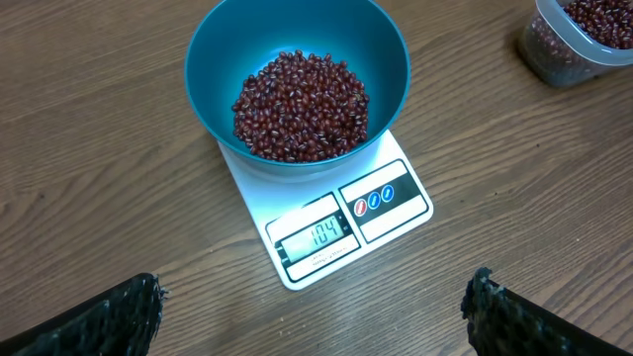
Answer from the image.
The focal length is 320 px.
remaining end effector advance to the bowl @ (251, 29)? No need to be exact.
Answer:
about 25 cm
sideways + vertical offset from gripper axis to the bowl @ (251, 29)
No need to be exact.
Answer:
6 cm to the left; 7 cm up
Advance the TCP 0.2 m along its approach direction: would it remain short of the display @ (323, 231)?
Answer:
no
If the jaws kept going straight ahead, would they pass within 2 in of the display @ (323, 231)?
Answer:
no
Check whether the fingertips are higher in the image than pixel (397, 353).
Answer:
yes
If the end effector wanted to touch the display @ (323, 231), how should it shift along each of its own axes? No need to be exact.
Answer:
1 cm to the right; 10 cm down; 17 cm forward
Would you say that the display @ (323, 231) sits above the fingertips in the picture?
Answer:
yes
